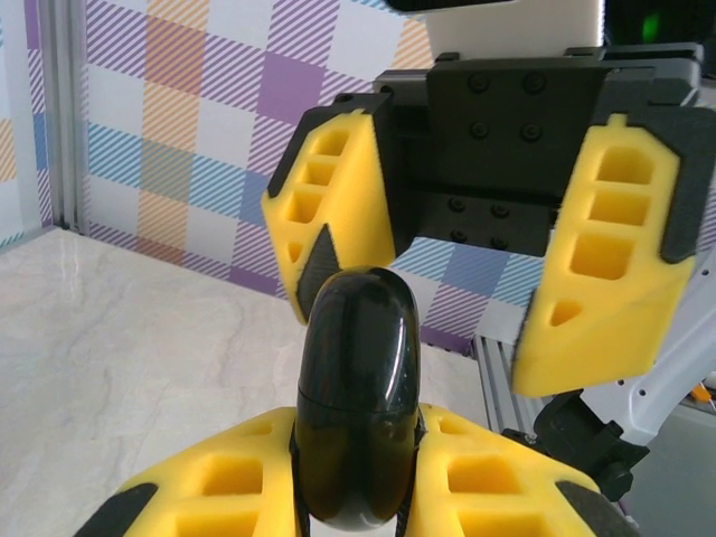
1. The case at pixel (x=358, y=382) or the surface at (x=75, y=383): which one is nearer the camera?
case at pixel (x=358, y=382)
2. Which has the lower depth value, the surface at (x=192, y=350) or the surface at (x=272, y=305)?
surface at (x=192, y=350)
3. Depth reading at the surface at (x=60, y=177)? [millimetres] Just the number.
710
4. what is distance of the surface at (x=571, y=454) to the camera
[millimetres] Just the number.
400
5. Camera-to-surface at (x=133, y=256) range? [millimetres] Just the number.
692
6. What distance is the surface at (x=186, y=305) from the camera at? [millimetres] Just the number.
620
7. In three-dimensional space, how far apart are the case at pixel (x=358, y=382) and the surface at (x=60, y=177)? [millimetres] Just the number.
820
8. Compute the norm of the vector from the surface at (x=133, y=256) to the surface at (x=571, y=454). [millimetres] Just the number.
648
